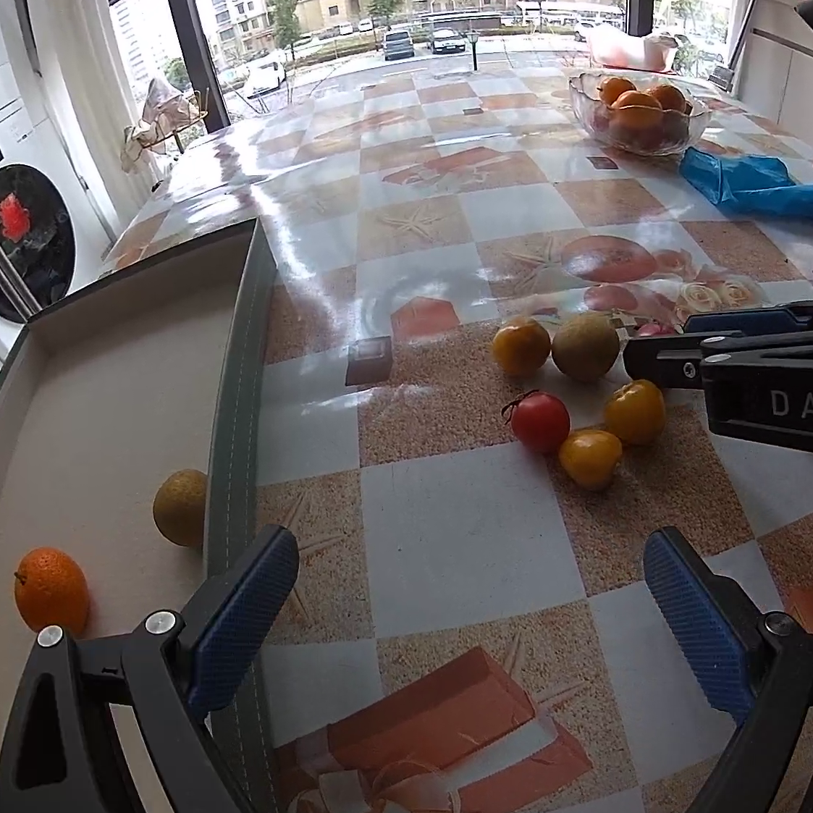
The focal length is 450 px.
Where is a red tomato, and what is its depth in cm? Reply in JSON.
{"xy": [539, 420], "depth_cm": 14.7}
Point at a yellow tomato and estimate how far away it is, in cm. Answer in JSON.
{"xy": [636, 410], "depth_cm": 14.3}
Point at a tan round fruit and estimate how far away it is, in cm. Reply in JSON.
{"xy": [182, 498], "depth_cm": 12.6}
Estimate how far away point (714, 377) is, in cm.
9.0
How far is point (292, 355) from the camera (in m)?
0.194
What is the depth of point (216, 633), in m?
0.066
